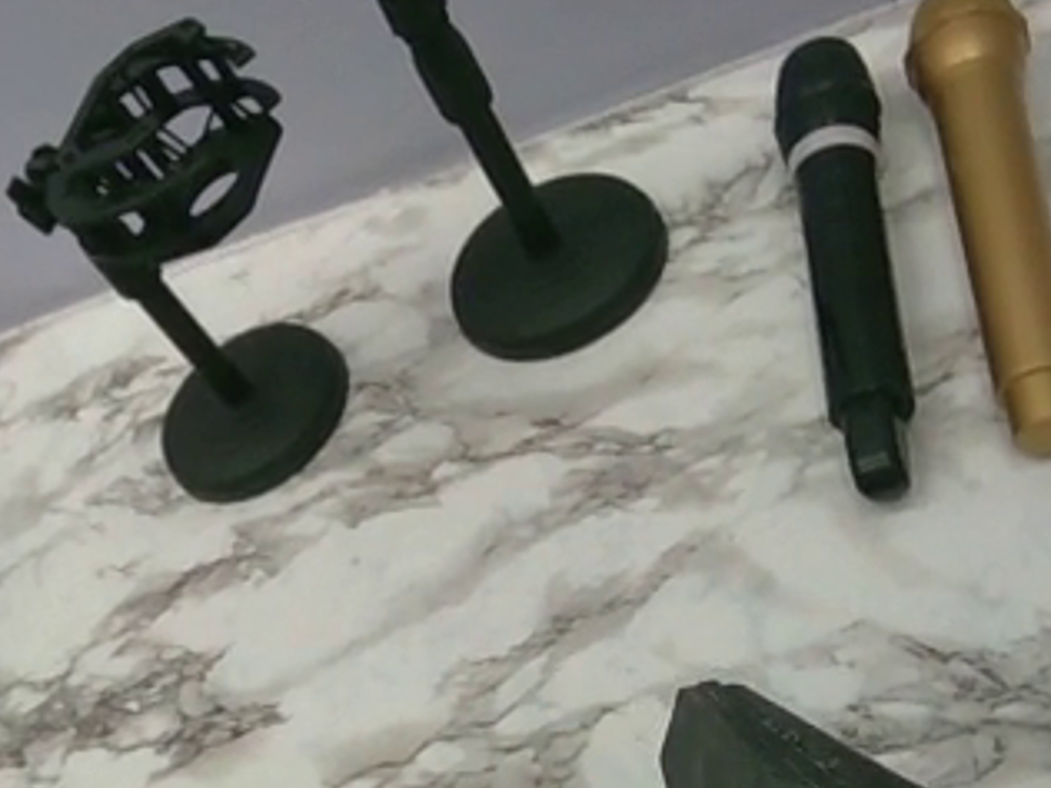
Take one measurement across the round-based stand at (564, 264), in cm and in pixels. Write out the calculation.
Real size ≈ 10.9 cm
Opposite edges: (459, 325), (658, 211)
Apparent size = √((658 − 459)² + (325 − 211)²) = 229 px
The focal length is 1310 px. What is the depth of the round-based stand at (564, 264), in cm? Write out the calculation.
Distance = focal length × real size ÷ apparent size = 1310 × 10.9 ÷ 229 = 62.4 cm
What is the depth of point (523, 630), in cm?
54.6
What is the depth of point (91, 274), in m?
0.842
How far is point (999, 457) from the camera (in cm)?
48.1
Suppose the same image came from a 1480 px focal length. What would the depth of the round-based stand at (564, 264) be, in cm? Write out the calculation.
Distance = focal length × real size ÷ apparent size = 1480 × 10.9 ÷ 229 = 70.4 cm
